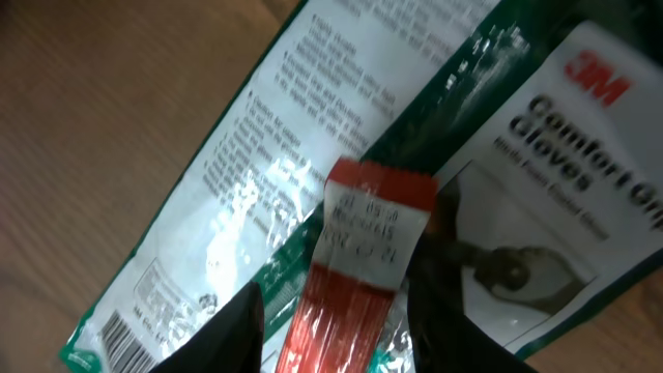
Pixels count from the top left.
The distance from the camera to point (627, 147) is 9 centimeters.
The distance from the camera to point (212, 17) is 15 centimeters.
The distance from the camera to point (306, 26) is 11 centimeters.
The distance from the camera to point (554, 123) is 9 centimeters.
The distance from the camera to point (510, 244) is 10 centimeters.
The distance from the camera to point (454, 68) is 10 centimeters.
